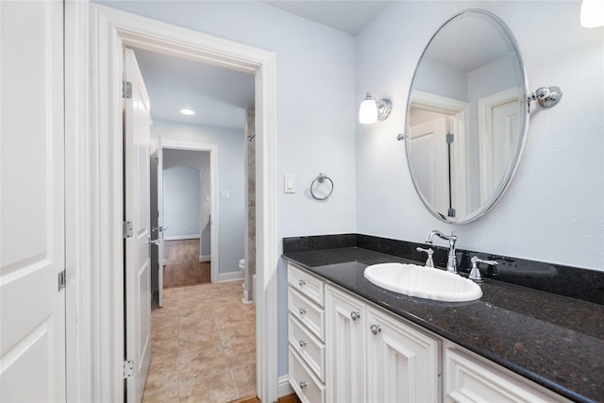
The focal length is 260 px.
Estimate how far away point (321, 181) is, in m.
1.714
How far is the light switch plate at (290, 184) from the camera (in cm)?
160.4
